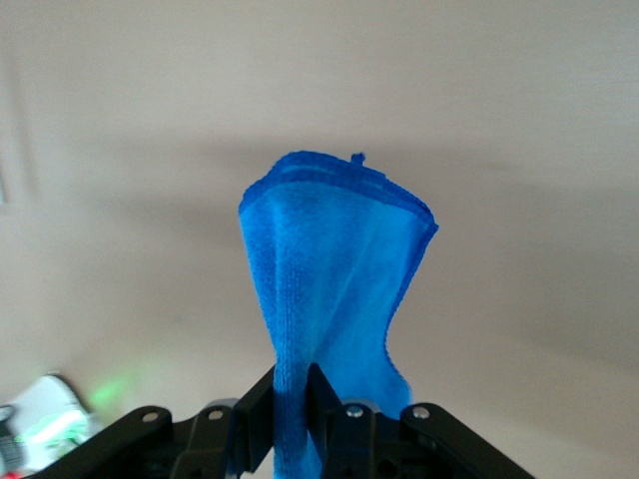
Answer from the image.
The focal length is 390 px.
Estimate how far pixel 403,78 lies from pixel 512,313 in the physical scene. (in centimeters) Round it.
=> 25 cm
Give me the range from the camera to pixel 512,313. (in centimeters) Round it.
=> 37 cm
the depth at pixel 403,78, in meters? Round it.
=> 0.36 m
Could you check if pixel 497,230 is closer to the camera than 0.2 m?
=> no
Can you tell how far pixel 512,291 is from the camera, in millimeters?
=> 364 mm
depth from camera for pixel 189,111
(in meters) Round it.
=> 0.48 m
